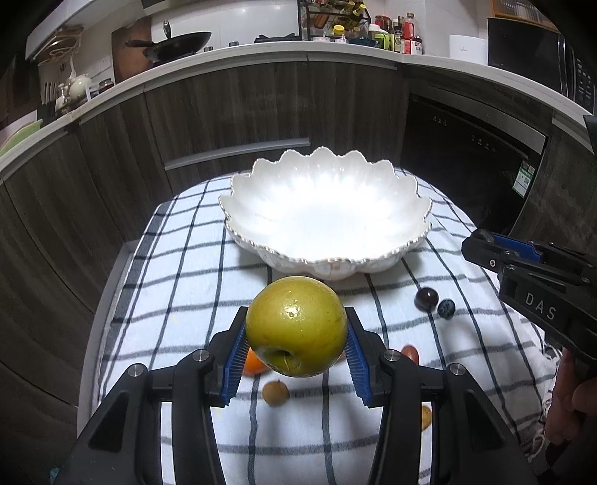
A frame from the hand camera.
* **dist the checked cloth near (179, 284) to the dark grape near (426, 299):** 0.298 meters
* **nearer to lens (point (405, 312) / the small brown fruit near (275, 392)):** the small brown fruit near (275, 392)
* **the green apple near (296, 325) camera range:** 0.083 meters
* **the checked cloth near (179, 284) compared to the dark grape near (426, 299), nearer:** the dark grape
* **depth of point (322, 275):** 0.228 meters
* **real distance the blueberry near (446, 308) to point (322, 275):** 0.149 meters
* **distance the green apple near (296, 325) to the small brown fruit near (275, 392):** 0.120 meters
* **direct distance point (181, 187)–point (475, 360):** 1.027 meters
